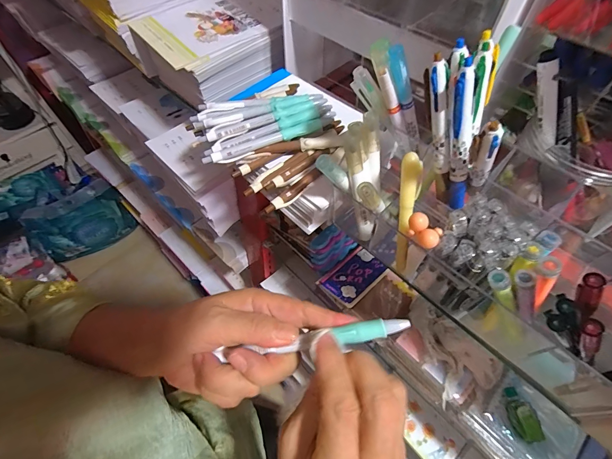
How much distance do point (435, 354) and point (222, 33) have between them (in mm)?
493

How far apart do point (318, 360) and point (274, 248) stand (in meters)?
0.399

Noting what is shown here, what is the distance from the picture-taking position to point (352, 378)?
179mm

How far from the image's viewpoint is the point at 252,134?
0.344m

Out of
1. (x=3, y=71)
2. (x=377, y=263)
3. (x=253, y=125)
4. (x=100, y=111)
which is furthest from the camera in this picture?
(x=3, y=71)

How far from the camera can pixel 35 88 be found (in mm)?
1368

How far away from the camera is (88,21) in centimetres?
57.6

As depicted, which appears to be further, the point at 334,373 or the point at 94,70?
the point at 94,70

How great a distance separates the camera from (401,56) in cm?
23.5

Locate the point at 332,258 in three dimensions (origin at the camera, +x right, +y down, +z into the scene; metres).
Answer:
(0.043, 0.046, 0.509)

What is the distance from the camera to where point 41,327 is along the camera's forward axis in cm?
27.8

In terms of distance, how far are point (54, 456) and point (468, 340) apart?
1.223ft

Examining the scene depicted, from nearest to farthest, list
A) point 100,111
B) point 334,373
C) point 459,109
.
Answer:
point 334,373
point 459,109
point 100,111

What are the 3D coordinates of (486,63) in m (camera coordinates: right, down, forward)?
(0.124, -0.114, 0.219)

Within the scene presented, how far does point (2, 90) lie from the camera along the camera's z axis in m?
1.353

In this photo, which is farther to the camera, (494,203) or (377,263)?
(377,263)

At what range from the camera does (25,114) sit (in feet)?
4.760

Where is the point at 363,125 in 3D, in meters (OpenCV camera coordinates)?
(0.048, -0.088, 0.269)

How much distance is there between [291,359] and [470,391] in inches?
11.32

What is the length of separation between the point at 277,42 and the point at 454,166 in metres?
0.329

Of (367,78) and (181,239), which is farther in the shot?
(181,239)

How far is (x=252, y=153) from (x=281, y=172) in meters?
0.038

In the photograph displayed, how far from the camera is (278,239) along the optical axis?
22.75 inches
